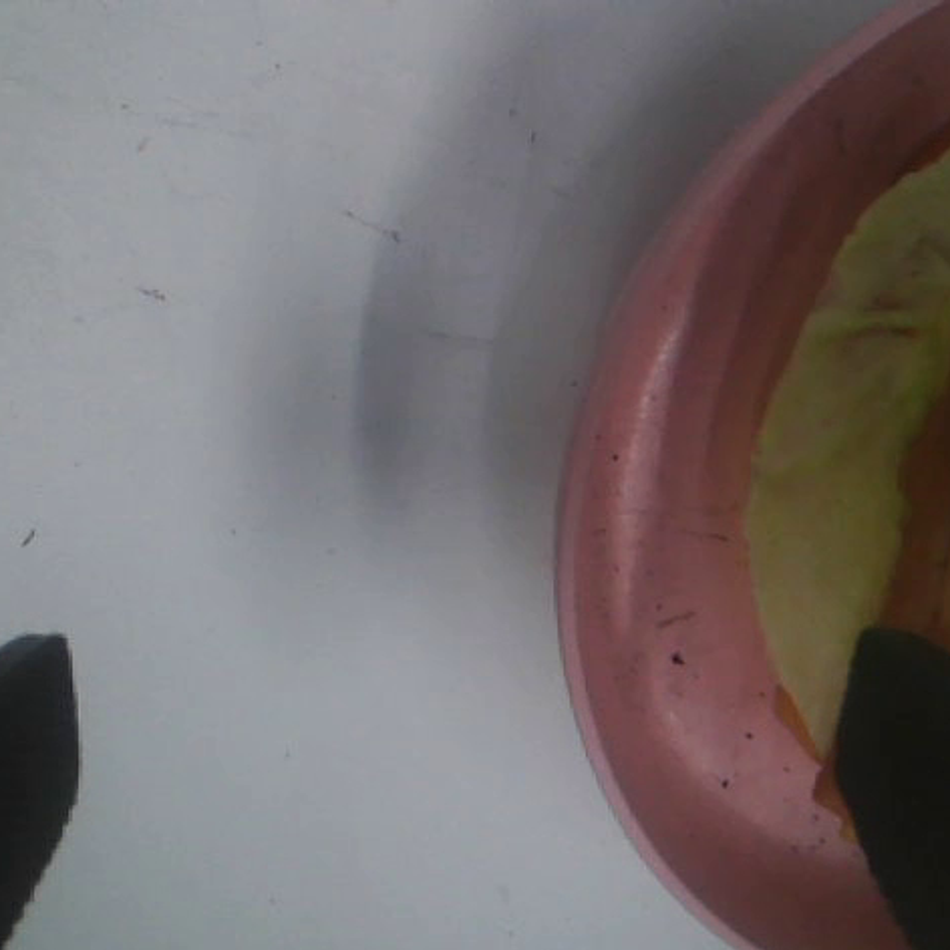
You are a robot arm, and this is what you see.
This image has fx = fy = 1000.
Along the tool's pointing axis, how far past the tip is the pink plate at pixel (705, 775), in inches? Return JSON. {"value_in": 2.9}
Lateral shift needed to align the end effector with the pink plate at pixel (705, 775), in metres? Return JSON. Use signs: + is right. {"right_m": 0.054}
